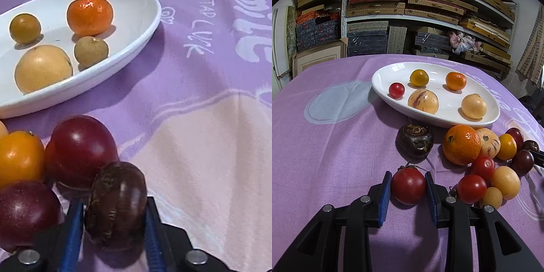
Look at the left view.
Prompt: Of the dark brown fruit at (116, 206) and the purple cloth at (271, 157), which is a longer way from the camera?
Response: purple cloth

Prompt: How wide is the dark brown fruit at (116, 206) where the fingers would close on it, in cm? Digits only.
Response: 2.5

